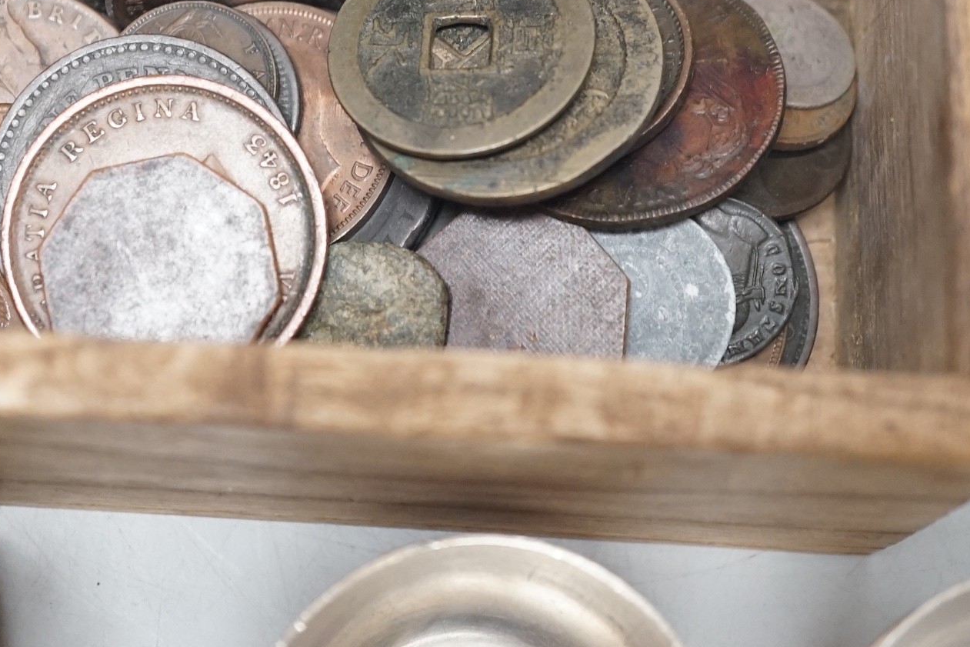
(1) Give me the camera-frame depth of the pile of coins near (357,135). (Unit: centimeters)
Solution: 23.7 centimeters
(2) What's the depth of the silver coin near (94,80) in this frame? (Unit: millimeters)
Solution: 233 millimeters
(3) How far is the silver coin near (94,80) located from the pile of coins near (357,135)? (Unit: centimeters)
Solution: 3.0 centimeters
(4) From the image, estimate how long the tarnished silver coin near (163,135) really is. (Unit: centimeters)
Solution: 3.3 centimeters
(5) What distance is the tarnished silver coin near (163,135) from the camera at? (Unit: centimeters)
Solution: 22.7 centimeters
